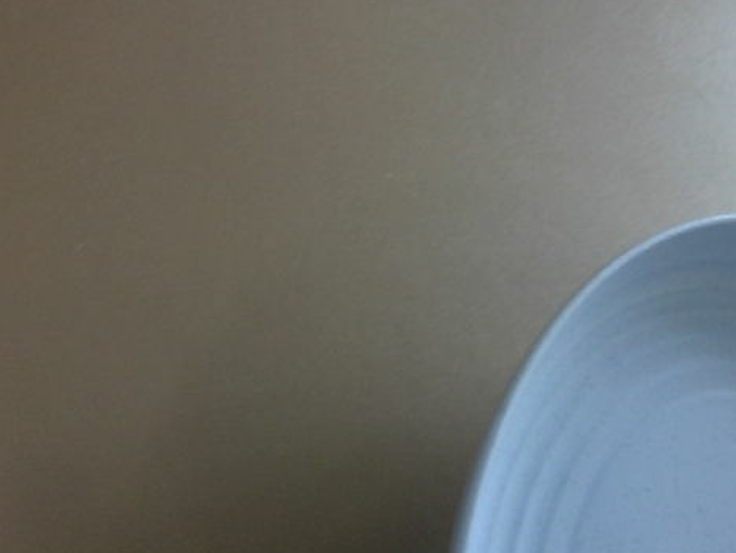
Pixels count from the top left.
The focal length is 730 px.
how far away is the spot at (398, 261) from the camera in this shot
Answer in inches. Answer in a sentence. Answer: The depth of the spot at (398, 261) is 8.9 inches.
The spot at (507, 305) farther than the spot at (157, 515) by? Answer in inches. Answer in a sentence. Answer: Relative to the spot at (157, 515), the spot at (507, 305) is further back by 2.0 inches.
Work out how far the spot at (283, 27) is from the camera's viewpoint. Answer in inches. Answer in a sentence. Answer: The range from the camera to the spot at (283, 27) is 9.0 inches.
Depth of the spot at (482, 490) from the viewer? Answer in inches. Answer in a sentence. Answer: The spot at (482, 490) sits 6.5 inches from the camera.
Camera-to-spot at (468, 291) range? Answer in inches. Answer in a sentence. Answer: Seen from the camera, the spot at (468, 291) lies at a depth of 9.1 inches.
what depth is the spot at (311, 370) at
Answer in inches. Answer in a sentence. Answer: Seen from the camera, the spot at (311, 370) lies at a depth of 8.2 inches.
